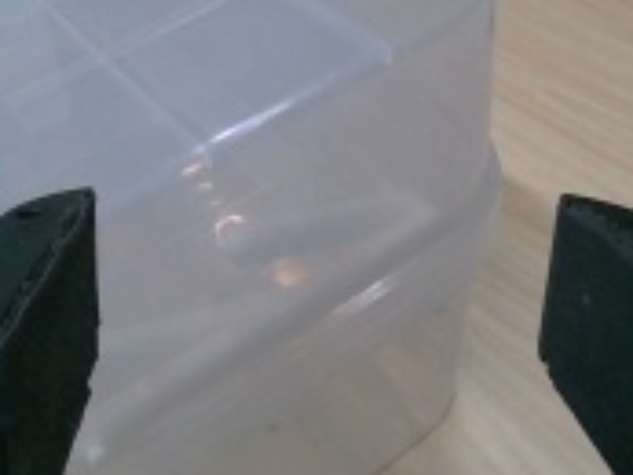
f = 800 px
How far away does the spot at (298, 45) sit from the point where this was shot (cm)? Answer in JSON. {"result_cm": 17.7}
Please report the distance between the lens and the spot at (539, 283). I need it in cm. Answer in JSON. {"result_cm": 33.7}
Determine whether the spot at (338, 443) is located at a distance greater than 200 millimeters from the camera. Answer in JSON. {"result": true}
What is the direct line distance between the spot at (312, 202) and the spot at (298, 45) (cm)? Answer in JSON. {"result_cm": 3.6}
